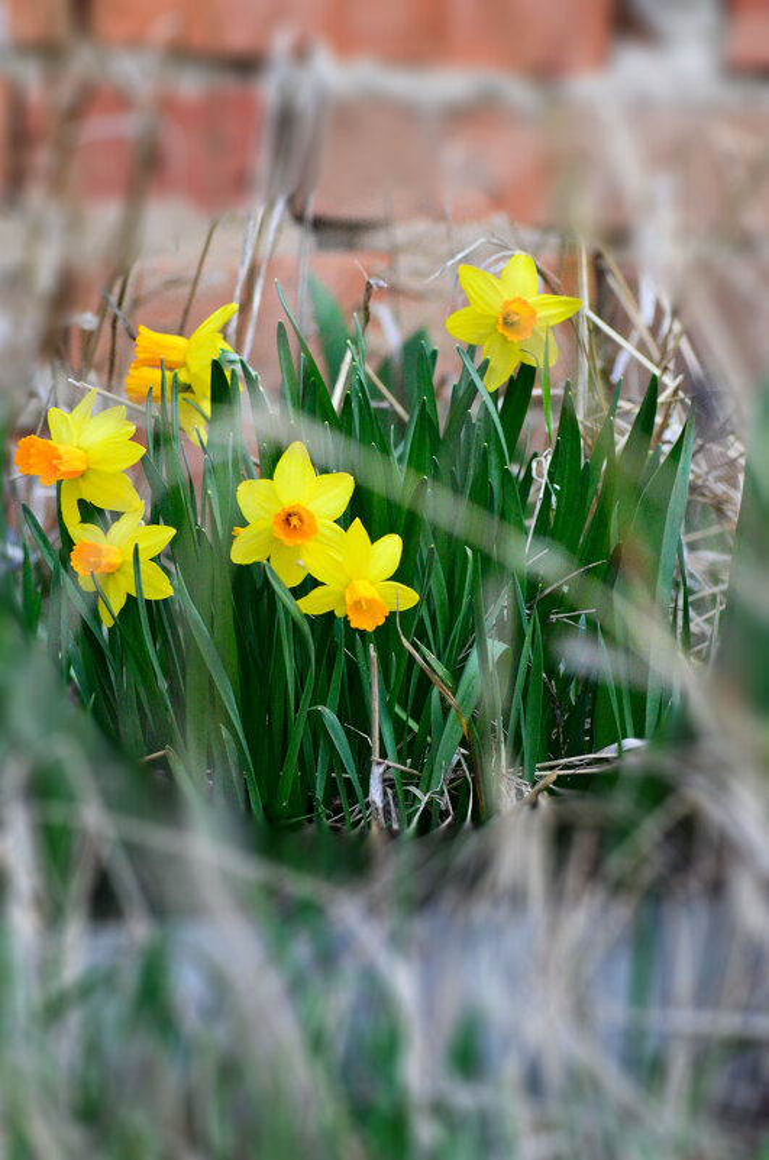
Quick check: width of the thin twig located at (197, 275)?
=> 0.3 centimeters
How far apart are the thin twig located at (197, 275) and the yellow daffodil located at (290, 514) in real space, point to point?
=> 29.1 centimeters
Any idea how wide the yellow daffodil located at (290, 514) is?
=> 6.7 centimeters
